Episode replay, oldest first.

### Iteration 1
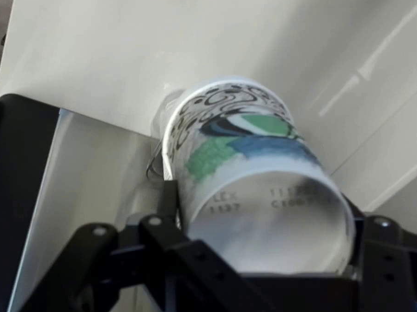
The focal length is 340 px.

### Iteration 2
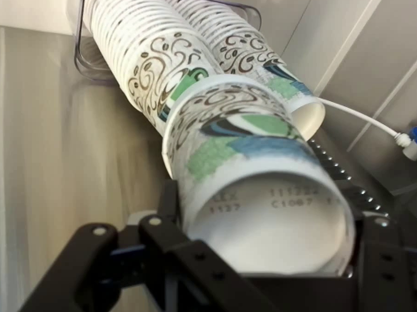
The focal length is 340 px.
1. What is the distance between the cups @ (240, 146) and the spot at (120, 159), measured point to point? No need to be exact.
0.20 meters
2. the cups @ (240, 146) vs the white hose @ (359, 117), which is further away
the white hose
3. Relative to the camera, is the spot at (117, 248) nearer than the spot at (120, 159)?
yep
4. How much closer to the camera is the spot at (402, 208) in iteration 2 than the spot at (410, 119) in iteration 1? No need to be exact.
0.14 meters
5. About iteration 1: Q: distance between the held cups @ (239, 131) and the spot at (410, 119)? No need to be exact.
0.55 meters
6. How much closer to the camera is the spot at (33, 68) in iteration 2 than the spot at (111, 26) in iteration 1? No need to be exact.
0.07 meters
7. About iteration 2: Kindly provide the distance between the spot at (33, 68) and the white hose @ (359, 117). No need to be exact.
0.45 meters
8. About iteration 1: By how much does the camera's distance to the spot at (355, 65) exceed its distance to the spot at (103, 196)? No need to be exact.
0.12 meters
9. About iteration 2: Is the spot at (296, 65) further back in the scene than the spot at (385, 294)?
yep
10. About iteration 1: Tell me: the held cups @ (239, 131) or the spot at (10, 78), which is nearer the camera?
the held cups @ (239, 131)
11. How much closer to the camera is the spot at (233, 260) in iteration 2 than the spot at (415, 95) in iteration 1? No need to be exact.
0.46 meters
